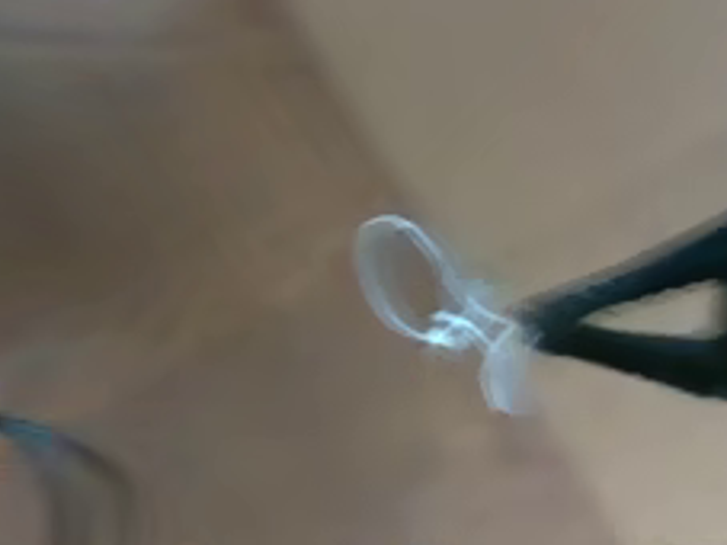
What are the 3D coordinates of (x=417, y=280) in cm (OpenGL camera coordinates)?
(4.8, -0.7, -95.7)

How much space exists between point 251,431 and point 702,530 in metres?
0.466

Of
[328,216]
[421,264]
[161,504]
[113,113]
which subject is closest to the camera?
[161,504]

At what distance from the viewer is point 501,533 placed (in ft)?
2.858

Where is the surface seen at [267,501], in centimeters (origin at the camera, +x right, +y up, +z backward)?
(-6.5, -15.2, -69.6)

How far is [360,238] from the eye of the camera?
3.036 ft

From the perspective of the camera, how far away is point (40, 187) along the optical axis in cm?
67.9

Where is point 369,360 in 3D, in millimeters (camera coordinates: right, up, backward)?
(4, -71, -849)

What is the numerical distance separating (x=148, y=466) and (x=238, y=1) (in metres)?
0.496

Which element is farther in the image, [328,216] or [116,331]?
[328,216]

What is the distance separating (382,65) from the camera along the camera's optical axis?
0.988 metres

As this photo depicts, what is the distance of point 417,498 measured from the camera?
81.1cm

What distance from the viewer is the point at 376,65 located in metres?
0.992

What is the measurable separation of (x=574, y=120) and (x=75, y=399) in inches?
19.88

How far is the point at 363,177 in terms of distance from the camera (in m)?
0.978

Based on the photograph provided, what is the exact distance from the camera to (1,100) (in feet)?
2.258

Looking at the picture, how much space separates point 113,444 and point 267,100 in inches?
15.65

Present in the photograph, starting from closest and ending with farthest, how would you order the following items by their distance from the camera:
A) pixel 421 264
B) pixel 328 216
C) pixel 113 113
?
1. pixel 113 113
2. pixel 328 216
3. pixel 421 264

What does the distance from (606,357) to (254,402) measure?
44.0 centimetres

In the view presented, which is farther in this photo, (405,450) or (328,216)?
(328,216)

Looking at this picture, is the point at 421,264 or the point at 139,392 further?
the point at 421,264

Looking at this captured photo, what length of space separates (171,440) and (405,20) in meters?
0.483

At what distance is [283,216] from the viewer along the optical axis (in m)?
0.858
